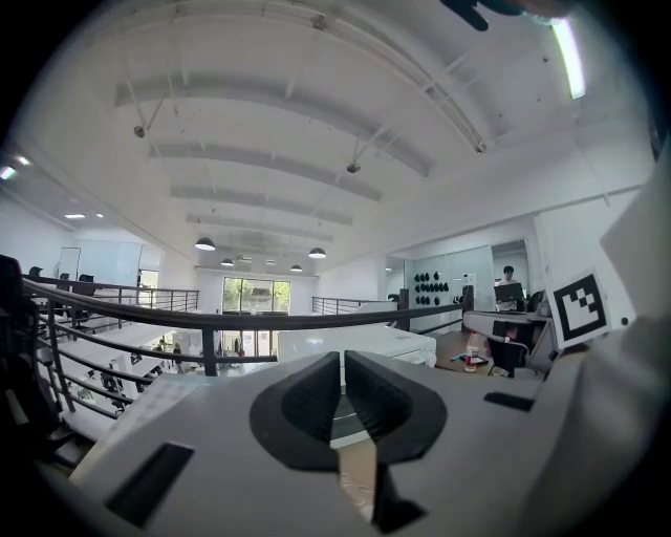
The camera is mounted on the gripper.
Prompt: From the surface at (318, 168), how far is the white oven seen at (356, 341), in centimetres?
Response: Estimated: 353.6 cm.

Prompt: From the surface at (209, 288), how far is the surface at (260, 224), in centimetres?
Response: Estimated: 346.7 cm.

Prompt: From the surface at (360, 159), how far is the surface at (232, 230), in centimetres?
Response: Estimated: 496.4 cm.

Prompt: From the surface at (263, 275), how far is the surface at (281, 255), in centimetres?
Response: Estimated: 110.4 cm.

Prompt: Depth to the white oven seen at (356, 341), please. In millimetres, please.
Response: About 428 mm.

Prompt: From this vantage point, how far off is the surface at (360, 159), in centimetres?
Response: Around 267.3 cm.

